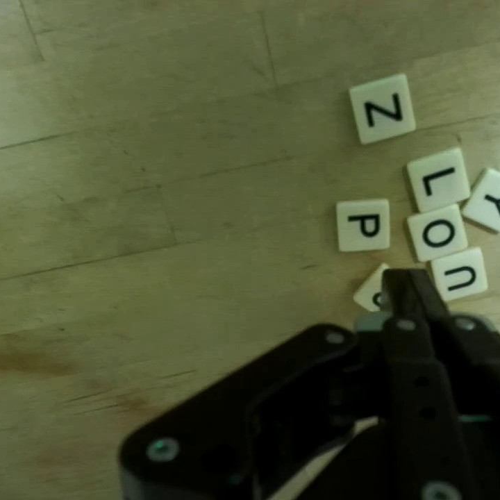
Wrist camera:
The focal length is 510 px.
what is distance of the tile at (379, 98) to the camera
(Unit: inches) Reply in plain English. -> The tile at (379, 98) sits 6.5 in from the camera.
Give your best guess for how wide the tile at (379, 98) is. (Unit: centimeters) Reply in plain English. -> The tile at (379, 98) is approximately 1.9 cm in width.
